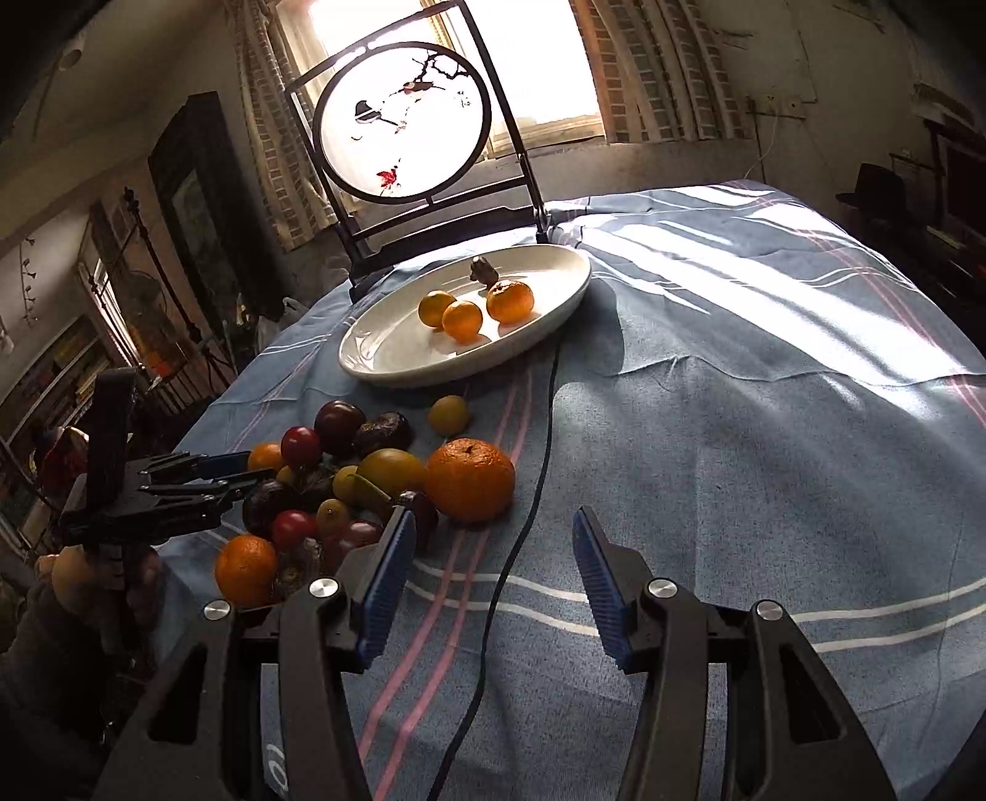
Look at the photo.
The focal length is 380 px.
Prompt: Is the orange at pixel (x=470, y=477) less than 10 cm wide?
Response: yep

Prompt: to bring the orange at pixel (x=470, y=477) to the white plate at pixel (x=388, y=349), closer to camera or farther from camera?
Response: farther

Prompt: In screen terms, is the orange at pixel (x=470, y=477) up or down from the white plate at pixel (x=388, y=349)?
Response: down

